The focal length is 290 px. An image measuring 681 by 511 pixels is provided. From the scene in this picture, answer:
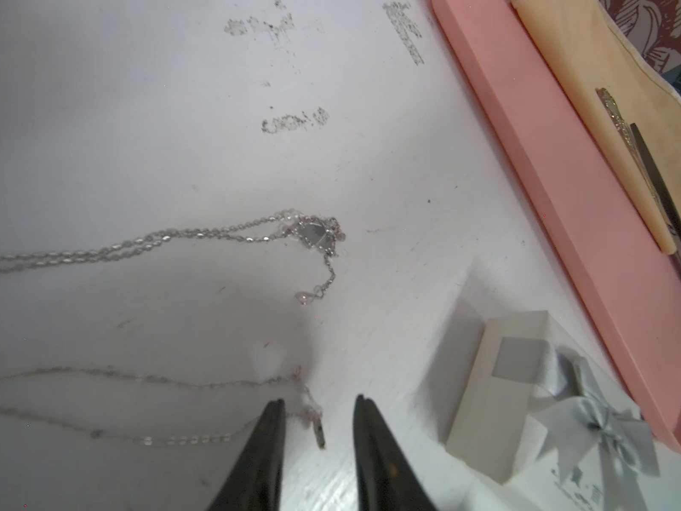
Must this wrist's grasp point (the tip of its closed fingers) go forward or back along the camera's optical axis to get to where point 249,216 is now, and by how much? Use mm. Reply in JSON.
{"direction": "forward", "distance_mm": 26}

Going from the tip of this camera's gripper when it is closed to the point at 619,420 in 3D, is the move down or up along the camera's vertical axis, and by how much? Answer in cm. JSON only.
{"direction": "down", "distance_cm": 2.2}

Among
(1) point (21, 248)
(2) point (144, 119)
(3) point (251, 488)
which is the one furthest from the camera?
(2) point (144, 119)

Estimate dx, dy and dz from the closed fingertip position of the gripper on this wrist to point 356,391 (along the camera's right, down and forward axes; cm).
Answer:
(1.4, 0.7, 3.2)

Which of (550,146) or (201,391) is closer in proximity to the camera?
(201,391)

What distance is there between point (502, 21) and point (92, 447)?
1.206 feet

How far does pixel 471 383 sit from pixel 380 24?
210mm

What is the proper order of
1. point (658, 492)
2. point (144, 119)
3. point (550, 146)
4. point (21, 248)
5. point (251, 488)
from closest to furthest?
point (251, 488), point (21, 248), point (144, 119), point (658, 492), point (550, 146)

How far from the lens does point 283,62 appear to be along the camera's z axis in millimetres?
147

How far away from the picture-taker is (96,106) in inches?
4.04

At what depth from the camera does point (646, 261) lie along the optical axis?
27.7 centimetres

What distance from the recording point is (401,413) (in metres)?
0.136

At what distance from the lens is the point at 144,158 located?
10.7 centimetres

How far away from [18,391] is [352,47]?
0.209 metres

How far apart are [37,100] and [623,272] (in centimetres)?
37.9

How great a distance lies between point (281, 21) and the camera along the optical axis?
15.2 cm

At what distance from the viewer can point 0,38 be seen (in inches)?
3.65

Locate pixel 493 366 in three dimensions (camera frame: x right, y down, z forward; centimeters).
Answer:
(7.3, 5.0, 14.5)

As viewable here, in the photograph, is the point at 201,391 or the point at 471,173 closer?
the point at 201,391

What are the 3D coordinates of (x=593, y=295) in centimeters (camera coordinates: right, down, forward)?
(17.0, 2.5, 20.9)

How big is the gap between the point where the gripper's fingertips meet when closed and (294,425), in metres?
0.025

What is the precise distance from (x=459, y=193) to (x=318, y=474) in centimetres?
16.1

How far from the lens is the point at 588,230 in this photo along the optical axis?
0.794 ft

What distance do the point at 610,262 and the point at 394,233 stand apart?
208mm

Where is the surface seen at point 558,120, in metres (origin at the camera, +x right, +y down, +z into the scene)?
(0.187, -0.109, 0.261)

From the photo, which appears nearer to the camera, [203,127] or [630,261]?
[203,127]

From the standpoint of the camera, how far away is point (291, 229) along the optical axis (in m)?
0.130
